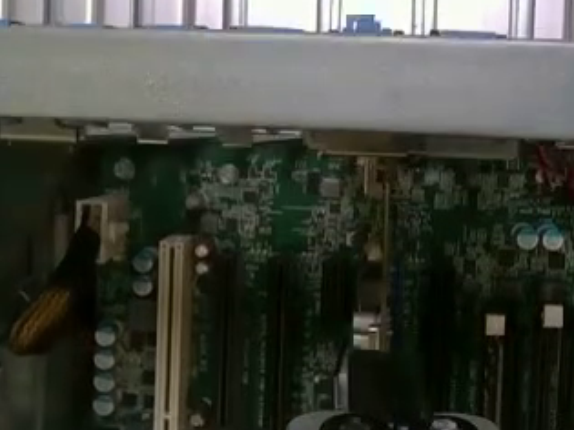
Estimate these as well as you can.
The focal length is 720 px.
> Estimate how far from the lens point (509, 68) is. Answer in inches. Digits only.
4.6
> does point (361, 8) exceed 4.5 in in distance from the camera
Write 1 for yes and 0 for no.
1
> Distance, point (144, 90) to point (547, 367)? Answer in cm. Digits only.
20.2
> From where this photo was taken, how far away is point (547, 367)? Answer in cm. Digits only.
26.7
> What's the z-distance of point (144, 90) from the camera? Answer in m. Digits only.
0.126
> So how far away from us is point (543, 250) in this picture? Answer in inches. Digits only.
10.4
